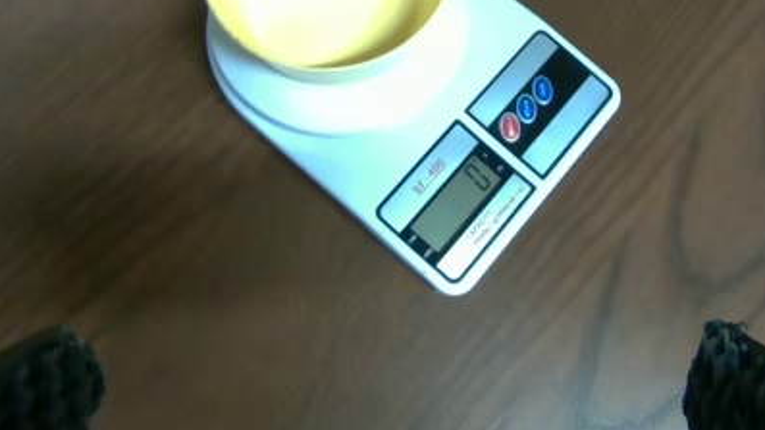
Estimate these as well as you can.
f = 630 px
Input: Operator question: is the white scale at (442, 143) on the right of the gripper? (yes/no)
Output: yes
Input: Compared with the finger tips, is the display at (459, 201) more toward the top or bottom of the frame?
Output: top
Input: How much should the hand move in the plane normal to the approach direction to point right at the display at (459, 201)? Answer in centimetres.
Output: 3.1 right, then 9.4 down
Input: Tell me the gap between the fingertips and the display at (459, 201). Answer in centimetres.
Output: 22.9
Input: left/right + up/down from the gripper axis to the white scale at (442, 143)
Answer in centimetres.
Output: 2.3 right, then 7.1 down
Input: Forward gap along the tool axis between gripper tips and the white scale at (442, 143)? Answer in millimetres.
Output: 225
